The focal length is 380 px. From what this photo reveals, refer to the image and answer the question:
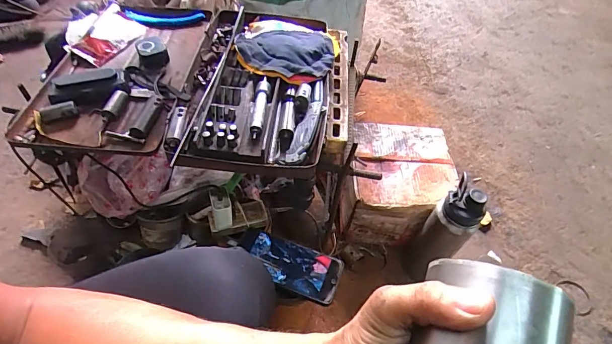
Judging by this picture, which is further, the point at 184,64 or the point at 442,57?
the point at 442,57

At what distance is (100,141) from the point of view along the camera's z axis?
1.708 feet

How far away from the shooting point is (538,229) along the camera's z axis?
36.25 inches

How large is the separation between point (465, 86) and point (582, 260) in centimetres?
62.6

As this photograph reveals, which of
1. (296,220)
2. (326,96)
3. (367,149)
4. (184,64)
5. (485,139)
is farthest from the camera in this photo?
(485,139)

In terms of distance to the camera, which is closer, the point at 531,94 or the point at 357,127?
the point at 357,127

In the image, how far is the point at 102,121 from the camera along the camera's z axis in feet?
1.765

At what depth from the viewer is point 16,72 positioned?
115.3cm

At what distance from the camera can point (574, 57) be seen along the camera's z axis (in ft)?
4.521

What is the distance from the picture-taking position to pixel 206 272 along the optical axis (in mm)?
345

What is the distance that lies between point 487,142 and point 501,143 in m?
0.040

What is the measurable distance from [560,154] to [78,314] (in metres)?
1.239

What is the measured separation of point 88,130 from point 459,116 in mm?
999

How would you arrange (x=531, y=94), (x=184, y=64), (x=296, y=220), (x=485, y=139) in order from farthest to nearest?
(x=531, y=94)
(x=485, y=139)
(x=296, y=220)
(x=184, y=64)

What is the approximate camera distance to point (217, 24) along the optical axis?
0.704 metres

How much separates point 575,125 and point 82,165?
4.376 feet

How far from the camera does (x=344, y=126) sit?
1.914 feet

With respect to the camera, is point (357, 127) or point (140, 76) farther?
point (357, 127)

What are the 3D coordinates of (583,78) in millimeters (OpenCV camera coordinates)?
(961, -324, 1312)

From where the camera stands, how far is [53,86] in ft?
1.805

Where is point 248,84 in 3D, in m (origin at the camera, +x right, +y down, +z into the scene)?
(-0.087, -0.132, 0.570)

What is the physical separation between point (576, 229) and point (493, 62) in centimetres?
68.6

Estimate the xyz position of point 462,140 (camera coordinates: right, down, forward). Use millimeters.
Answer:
(452, -92, 1094)
